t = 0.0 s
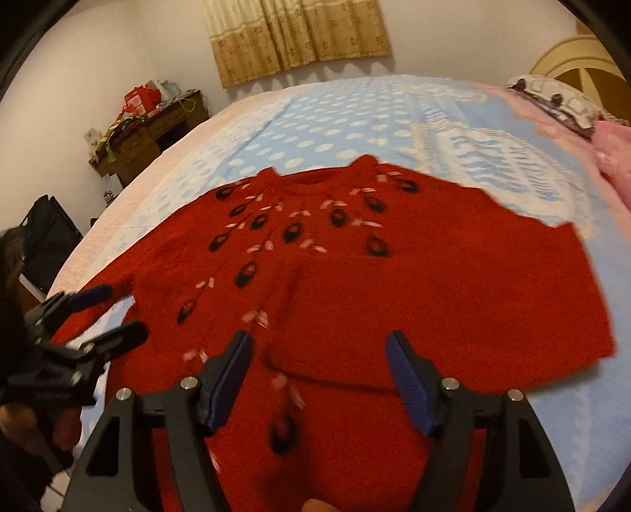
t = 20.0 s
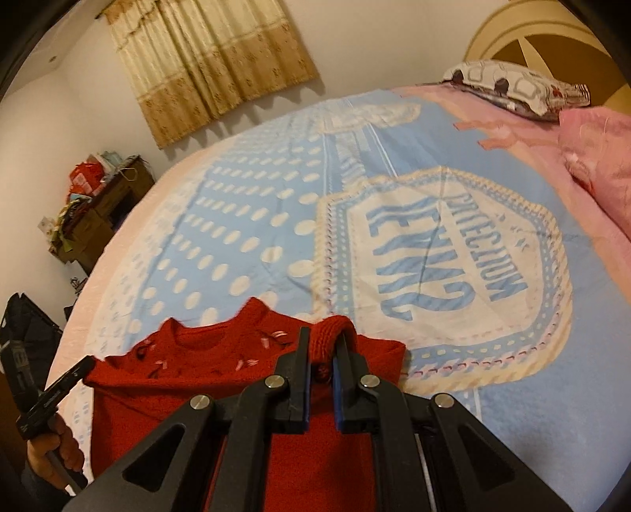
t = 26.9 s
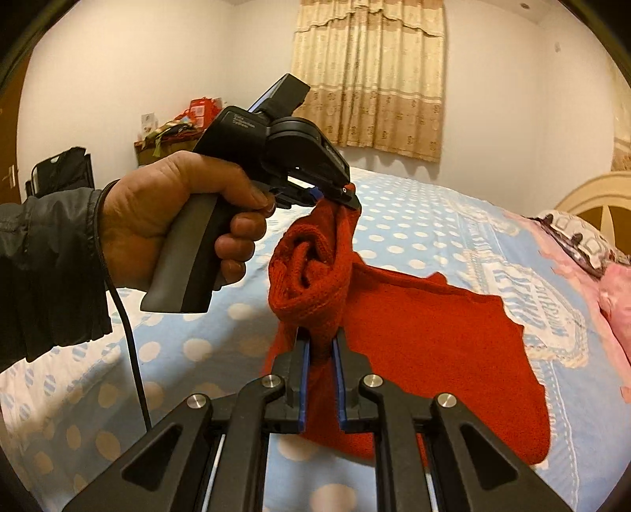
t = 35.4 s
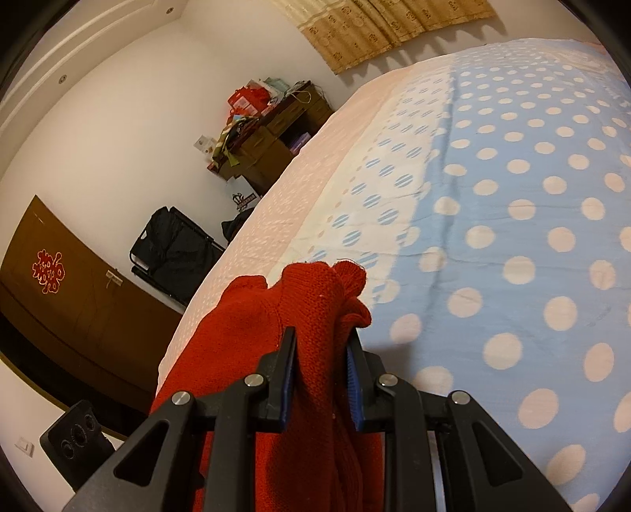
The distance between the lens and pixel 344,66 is 148.3 centimetres.
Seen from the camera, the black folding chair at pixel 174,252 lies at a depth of 159.6 centimetres.
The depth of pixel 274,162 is 163.9 centimetres.
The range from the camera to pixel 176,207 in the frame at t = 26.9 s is 11.3 centimetres.
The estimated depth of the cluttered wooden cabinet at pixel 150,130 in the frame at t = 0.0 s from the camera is 134.3 centimetres.
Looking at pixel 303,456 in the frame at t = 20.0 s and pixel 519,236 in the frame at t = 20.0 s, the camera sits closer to pixel 303,456 in the frame at t = 20.0 s.
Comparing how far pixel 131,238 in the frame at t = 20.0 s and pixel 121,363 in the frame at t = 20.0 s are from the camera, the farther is pixel 131,238 in the frame at t = 20.0 s.
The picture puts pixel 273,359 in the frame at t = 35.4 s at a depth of 9.5 centimetres.
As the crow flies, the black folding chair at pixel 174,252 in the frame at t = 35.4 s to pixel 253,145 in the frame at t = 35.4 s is 98.4 centimetres.
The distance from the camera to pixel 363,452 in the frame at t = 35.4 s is 9.1 centimetres.
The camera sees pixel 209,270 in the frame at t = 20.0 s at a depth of 34.3 centimetres.
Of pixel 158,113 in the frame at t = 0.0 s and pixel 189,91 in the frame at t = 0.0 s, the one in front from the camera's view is pixel 158,113 in the frame at t = 0.0 s.
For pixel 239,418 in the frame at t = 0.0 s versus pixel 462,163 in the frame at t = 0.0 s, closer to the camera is pixel 239,418 in the frame at t = 0.0 s.
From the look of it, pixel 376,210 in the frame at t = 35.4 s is 31.2 centimetres from the camera.
